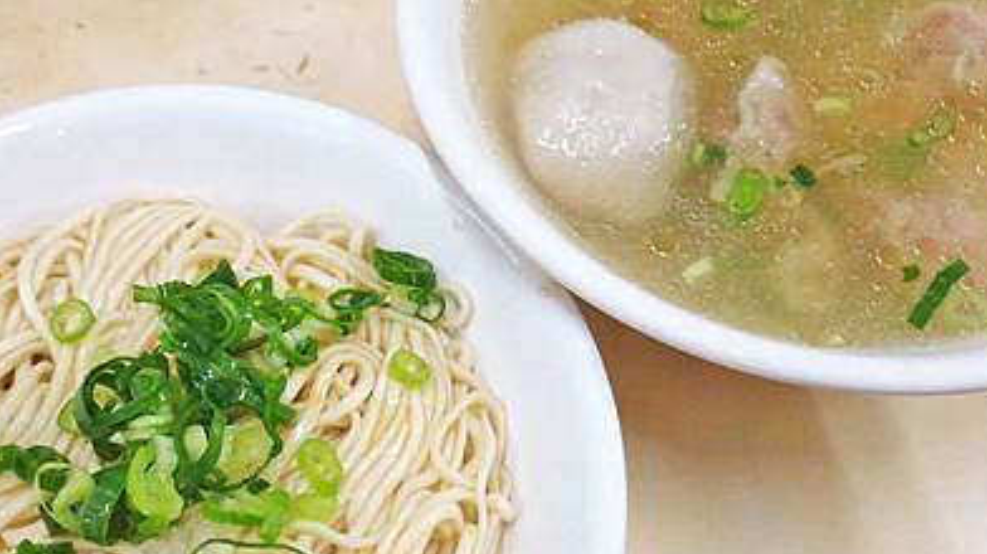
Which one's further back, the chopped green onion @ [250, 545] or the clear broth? The clear broth is the farther one.
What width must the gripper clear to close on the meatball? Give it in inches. Around 1.6 inches, I'd say.
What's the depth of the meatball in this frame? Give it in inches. It's 14.6 inches away.
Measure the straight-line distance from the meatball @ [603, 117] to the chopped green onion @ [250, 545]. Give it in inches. Around 4.4 inches.
